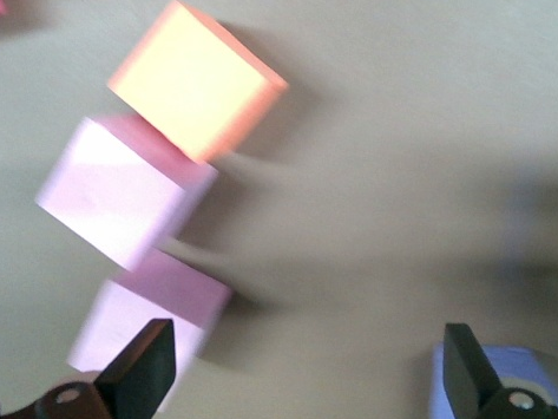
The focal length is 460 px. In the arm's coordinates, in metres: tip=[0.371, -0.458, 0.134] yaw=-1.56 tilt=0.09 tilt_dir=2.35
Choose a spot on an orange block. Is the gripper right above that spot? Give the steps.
Orange block: at (198, 82)
Going straight down, the gripper lands at: (336, 235)
Gap right in the image ≈ -0.064 m
Gap up in the image ≈ 0.100 m
Image right, in the arm's axes = (cos(yaw), sin(yaw)) = (cos(-1.56), sin(-1.56)) = (0.011, -1.000)
Image up, in the arm's axes = (-sin(yaw), cos(yaw)) = (1.000, 0.011)
Move = gap right · image right + gap up · image up = -0.064 · (0.011, -1.000) + 0.100 · (1.000, 0.011) = (0.099, 0.065) m
Goal = tip + move = (0.371, -0.458) + (0.099, 0.065) = (0.470, -0.393) m
Distance to move = √(0.099² + 0.065²) = 0.118 m
Lined up (within 0.02 m)? 0.118 ≥ 0.02, so no
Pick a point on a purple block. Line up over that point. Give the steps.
Purple block: at (524, 365)
Going straight down, the gripper lands at: (336, 235)
Gap right in the image ≈ 0.118 m
Gap up in the image ≈ -0.077 m
Image right, in the arm's axes = (cos(yaw), sin(yaw)) = (cos(-1.56), sin(-1.56)) = (0.011, -1.000)
Image up, in the arm's axes = (-sin(yaw), cos(yaw)) = (1.000, 0.011)
Move = gap right · image right + gap up · image up = 0.118 · (0.011, -1.000) + (-0.077) · (1.000, 0.011) = (-0.076, -0.119) m
Goal = tip + move = (0.371, -0.458) + (-0.076, -0.119) = (0.295, -0.577) m
Distance to move = √((-0.076)² + (-0.119)²) = 0.141 m
Lined up before moving (within 0.02 m)? 0.141 ≥ 0.02, so no
